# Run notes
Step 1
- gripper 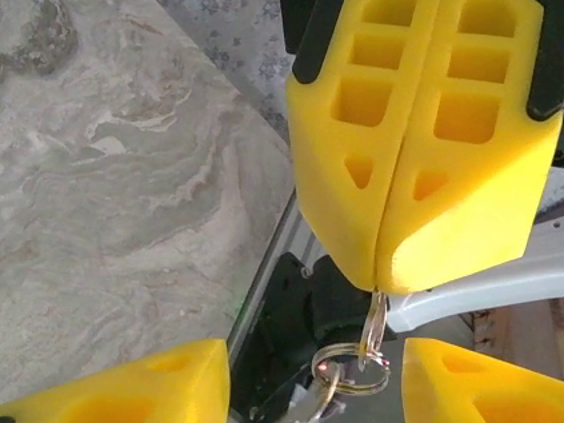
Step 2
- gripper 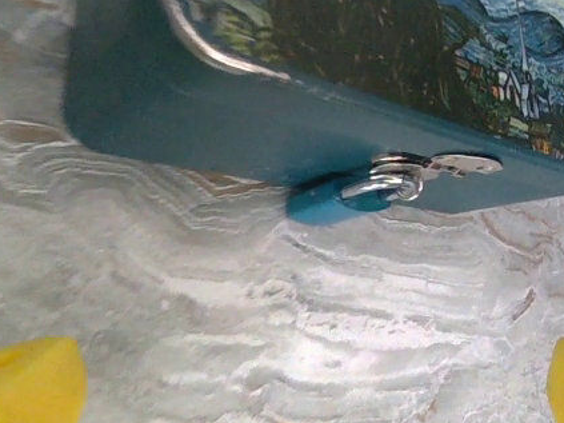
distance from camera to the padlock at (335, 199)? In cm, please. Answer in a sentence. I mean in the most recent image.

The padlock at (335, 199) sits about 16.0 cm away.

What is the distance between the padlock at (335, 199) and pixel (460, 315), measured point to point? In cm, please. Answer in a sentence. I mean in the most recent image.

It comes to 9.5 cm.

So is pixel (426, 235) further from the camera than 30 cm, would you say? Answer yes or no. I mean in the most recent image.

No.

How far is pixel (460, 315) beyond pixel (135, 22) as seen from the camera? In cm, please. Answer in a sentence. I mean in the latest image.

Pixel (460, 315) is farther by 13.1 cm.

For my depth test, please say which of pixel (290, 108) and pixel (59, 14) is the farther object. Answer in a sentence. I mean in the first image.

Pixel (59, 14) sits farther back.

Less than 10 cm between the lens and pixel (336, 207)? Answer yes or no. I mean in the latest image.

No.

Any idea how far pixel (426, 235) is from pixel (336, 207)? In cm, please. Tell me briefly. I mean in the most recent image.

approx 6.7 cm

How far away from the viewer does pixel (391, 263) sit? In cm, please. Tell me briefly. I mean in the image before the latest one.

Close to 8.5 cm.

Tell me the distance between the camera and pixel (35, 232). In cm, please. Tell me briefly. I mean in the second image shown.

Close to 13.2 cm.

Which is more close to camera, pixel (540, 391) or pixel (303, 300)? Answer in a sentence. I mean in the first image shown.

Pretty sure it's pixel (540, 391).

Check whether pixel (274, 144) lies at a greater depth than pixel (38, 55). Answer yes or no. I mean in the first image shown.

Yes.

